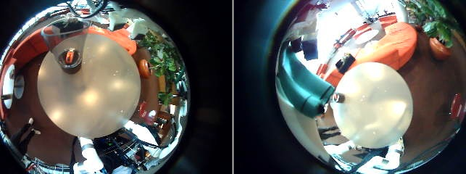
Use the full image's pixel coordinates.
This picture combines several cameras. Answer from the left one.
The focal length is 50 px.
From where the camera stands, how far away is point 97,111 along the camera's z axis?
0.353 meters

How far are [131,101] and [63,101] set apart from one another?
0.558 m

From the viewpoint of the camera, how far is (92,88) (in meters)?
0.330

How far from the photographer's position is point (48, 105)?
0.842 feet

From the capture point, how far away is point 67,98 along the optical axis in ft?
0.953

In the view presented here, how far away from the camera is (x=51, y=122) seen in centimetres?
91.1

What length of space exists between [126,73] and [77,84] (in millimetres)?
420

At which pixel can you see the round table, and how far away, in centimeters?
(90, 94), 33.1 centimeters

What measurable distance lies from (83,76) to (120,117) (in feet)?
1.415

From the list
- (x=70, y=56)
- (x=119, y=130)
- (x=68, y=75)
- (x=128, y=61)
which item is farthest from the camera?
(x=119, y=130)

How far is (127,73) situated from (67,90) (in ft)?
1.615

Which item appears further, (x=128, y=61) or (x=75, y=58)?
(x=128, y=61)

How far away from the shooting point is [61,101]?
11.00 inches

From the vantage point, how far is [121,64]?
0.388 m

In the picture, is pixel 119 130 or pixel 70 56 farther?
pixel 119 130

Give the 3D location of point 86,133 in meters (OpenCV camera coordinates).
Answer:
(-0.054, 0.269, 0.342)

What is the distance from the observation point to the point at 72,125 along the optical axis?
0.307 metres

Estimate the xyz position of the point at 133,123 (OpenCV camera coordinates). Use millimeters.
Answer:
(395, 275, 439)
